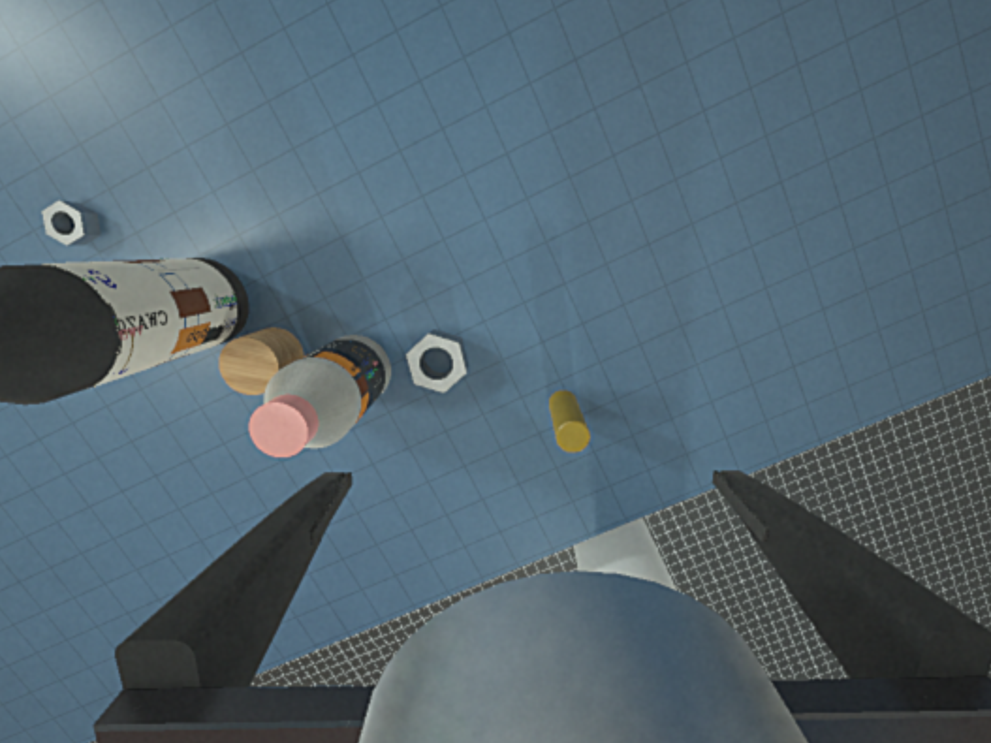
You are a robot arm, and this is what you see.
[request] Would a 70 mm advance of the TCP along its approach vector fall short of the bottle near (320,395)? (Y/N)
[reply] Y
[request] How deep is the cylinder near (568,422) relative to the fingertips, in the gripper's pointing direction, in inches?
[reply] Looks like 5.6 in.
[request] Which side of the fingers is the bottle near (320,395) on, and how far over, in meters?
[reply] It's 0.110 m left.
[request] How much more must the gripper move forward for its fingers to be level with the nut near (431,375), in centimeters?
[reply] Estimated 19.7 cm.
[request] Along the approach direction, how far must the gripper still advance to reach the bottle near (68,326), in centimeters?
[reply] The bottle near (68,326) is 8.0 cm ahead.
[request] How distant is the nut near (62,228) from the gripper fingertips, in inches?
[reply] The gap is 15.3 in.
